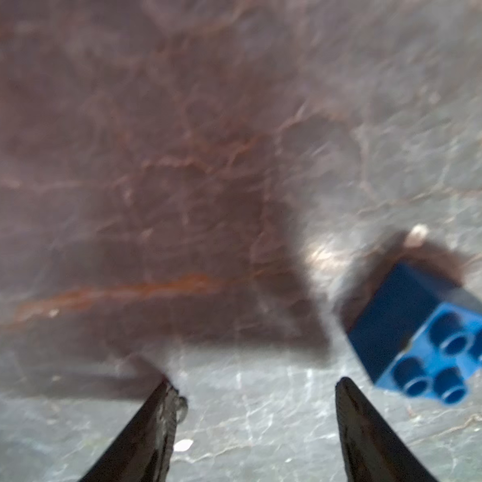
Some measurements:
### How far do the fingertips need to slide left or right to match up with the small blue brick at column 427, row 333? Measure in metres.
right: 0.05 m

